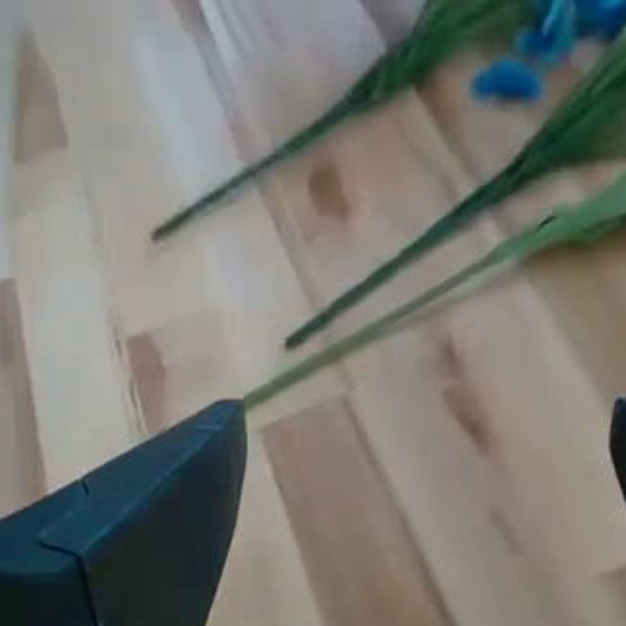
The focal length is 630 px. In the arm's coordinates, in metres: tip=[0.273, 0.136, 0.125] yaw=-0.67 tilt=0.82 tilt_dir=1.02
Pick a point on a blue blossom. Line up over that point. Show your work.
Blue blossom: pixel (507, 82)
Where the gripper would land: (457, 536)
Gap right in the picture ≈ 0.036 m
Gap up in the picture ≈ 0.220 m
Picture right, in the arm's axes = (cos(yaw), sin(yaw)) = (cos(-0.67), sin(-0.67)) = (0.784, -0.621)
Picture up, in the arm's axes = (-sin(yaw), cos(yaw)) = (0.621, 0.784)
Move = gap right × picture right + gap up × picture up = 0.036 × (0.784, -0.621) + 0.220 × (0.621, 0.784) = (0.165, 0.150) m
Goal = tip + move = (0.273, 0.136) + (0.165, 0.150) = (0.438, 0.286) m
Length of the move = √(0.165² + 0.150²) = 0.223 m
Lined up before moving (within 0.02 m)? 0.223 ≥ 0.02, so no
